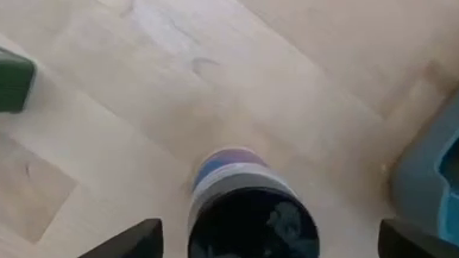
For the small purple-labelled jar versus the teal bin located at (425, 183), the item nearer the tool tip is the small purple-labelled jar.
